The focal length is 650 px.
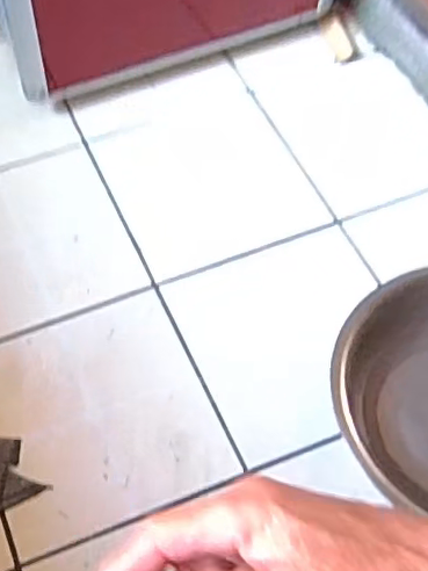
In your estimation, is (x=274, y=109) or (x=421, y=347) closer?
(x=421, y=347)

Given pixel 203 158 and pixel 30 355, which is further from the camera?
pixel 203 158

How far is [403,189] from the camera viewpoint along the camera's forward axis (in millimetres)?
1074

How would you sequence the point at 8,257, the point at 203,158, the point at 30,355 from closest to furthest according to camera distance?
the point at 30,355 < the point at 8,257 < the point at 203,158

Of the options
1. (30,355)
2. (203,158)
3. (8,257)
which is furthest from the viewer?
(203,158)

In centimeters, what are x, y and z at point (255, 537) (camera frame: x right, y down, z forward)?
(1.6, 9.9, 25.1)

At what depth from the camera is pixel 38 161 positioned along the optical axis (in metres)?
1.05

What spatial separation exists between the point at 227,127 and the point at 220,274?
0.28m

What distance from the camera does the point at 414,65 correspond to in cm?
117.9

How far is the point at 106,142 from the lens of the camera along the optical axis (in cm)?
108.0

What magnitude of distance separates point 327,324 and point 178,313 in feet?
0.69

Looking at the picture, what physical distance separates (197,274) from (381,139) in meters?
0.39

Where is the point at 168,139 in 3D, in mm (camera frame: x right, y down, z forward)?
(-77, -234, 1097)

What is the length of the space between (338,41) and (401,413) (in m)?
0.68

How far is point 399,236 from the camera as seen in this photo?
1.04 meters

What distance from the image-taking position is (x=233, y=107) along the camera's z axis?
3.725 feet

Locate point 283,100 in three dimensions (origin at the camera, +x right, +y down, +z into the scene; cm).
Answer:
(10.9, -30.0, 114.0)

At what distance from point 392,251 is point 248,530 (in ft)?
2.70

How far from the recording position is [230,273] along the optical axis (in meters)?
0.97

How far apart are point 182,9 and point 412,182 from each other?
1.894ft

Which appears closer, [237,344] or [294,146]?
[237,344]

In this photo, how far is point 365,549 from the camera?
0.25 m

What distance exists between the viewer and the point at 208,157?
1.09 metres
